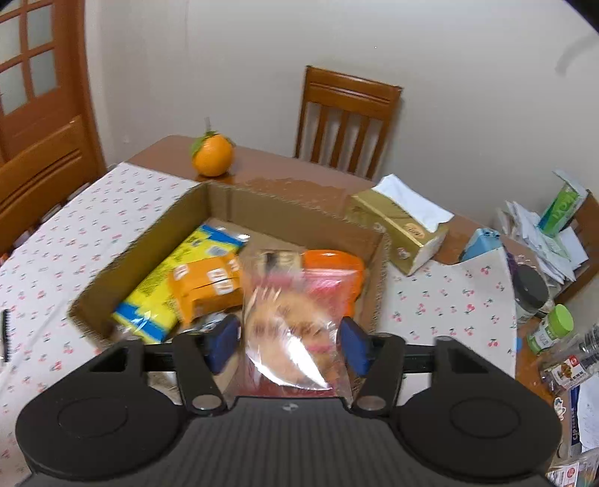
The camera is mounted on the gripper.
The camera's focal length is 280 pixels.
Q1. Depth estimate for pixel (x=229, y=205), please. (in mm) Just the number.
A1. 370

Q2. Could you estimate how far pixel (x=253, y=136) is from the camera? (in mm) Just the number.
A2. 1275

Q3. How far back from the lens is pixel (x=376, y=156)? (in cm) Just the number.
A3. 102.8

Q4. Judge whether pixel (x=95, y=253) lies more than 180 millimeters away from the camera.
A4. Yes

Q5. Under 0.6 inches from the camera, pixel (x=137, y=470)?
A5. No

